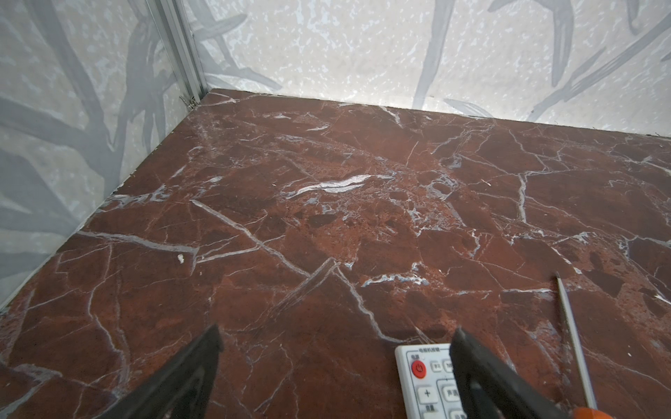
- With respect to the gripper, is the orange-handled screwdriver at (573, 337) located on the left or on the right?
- For the orange-handled screwdriver at (573, 337), it's right.
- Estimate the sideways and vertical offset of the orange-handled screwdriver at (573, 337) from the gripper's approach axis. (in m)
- You'd move 0.171m to the right and 0.063m down.
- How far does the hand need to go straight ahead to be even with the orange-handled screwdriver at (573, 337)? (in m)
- The orange-handled screwdriver at (573, 337) is 0.047m ahead.
